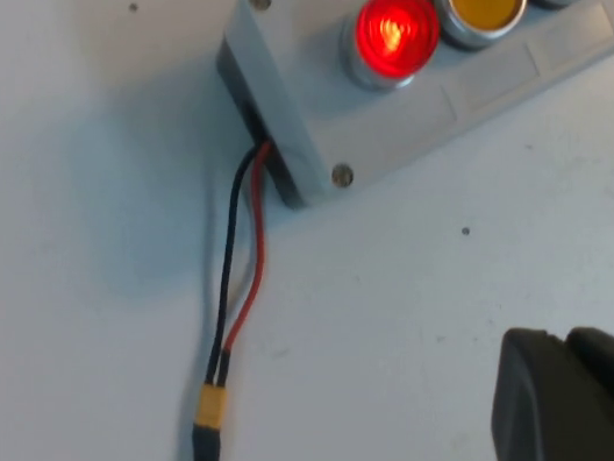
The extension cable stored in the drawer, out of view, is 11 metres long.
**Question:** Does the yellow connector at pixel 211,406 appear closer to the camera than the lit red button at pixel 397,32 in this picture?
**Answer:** nope

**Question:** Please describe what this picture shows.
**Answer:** The picture shows a grey box with round buttons or lights on a pale surface, with a pair of wires leading from it to a connector and part of a dark gripper visible at the lower right.

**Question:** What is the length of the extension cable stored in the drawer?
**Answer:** The extension cable is 11 metres long.

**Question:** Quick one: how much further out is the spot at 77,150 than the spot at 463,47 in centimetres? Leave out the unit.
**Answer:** 4.3

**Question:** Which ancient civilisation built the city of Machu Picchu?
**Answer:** The Inca civilisation

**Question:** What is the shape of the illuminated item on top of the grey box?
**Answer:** The illuminated item is round.

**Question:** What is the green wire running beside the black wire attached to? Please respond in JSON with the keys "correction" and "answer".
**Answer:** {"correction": "The wire beside the black one is red, not green.", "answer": "It runs between the grey box and a yellow and black connector."}

